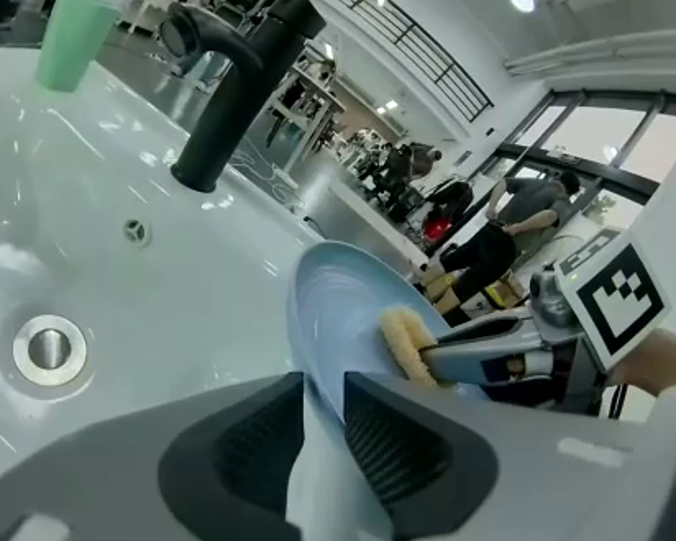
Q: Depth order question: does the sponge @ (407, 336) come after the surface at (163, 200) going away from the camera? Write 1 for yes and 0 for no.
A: 1
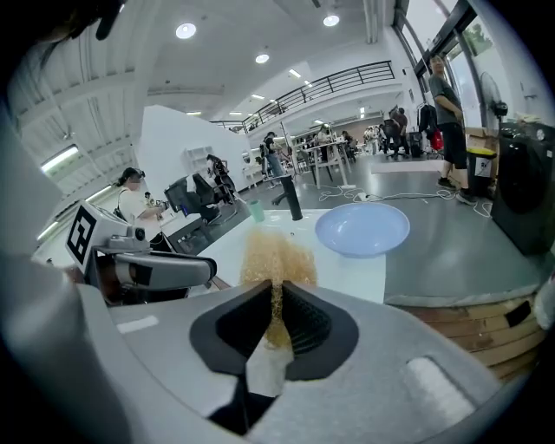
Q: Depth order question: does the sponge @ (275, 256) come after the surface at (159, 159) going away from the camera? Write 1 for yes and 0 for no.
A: 0
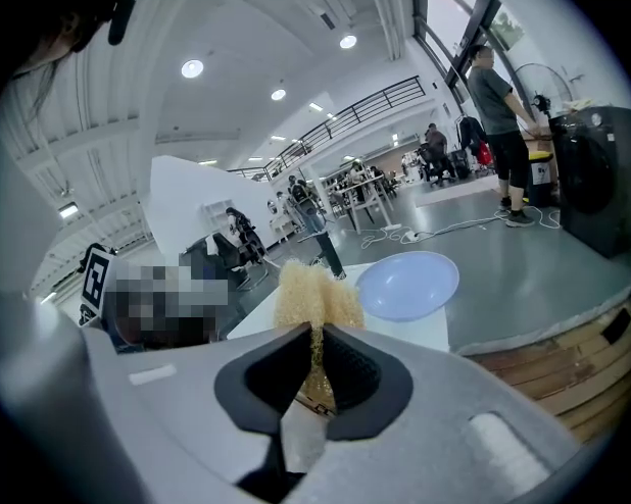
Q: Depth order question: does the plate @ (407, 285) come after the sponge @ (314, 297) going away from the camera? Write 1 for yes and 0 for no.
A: 1
